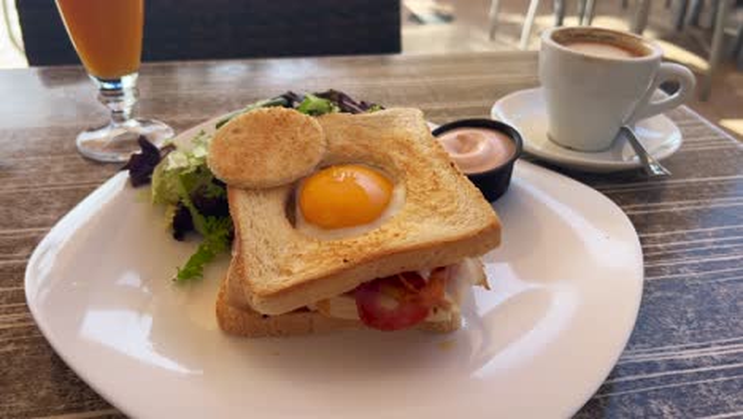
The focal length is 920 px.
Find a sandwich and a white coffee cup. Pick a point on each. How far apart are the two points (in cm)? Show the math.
Sandwich: pixel (345, 226), depth ≈ 45.1 cm
White coffee cup: pixel (602, 84), depth ≈ 57.3 cm
Offset in the image plane ≈ 17.8 cm
Depth offset = 57.3 − 45.1 = 12.2 cm
Straight-line distance = √(offset in the image plane² + depth offset²) = √(17.8² + 12.2²) = 21.6 cm
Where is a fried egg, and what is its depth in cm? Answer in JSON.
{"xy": [346, 200], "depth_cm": 45.4}
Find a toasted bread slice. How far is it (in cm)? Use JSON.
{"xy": [373, 253], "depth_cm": 42.3}
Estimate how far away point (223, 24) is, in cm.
80.8
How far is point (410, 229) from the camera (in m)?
0.438
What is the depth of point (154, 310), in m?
0.438
